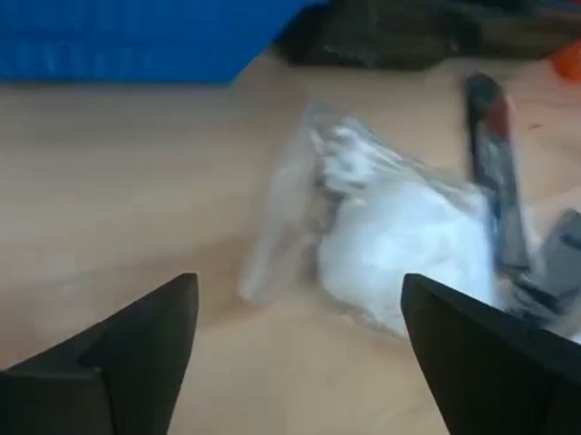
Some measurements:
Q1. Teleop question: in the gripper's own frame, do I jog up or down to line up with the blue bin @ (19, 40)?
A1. up

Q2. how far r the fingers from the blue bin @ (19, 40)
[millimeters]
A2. 107mm

